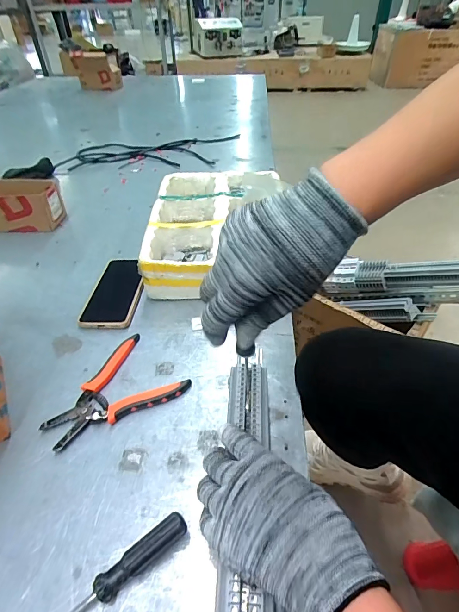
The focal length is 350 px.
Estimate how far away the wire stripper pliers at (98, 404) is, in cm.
42.6
